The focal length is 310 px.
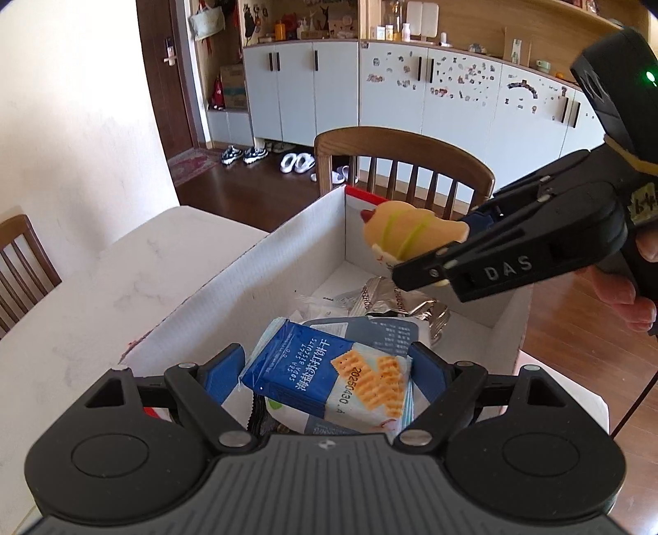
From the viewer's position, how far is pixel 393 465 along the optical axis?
50 millimetres

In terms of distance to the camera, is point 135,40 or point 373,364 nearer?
point 373,364

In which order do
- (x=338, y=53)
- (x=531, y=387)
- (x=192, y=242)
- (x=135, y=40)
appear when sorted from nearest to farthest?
(x=531, y=387)
(x=192, y=242)
(x=135, y=40)
(x=338, y=53)

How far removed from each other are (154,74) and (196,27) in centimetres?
57.8

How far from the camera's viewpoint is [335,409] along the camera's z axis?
0.11 m

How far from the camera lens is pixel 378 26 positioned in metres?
1.44

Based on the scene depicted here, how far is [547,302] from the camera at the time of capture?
1197mm

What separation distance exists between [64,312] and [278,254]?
340 mm

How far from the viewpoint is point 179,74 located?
2.23 metres

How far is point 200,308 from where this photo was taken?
0.21 meters

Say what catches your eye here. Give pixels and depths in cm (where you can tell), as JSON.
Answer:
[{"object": "foil wrappers", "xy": [391, 300]}, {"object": "box", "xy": [230, 288], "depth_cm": 23.5}]

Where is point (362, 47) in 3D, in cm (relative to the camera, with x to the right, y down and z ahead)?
(22.5, -134.1, 146.5)

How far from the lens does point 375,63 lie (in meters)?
1.50

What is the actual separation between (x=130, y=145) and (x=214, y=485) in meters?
1.26

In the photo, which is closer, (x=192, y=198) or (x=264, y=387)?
(x=264, y=387)

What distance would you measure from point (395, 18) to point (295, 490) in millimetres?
2242

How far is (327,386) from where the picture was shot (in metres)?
0.11

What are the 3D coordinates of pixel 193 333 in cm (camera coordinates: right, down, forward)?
(-9.9, 4.6, 21.5)
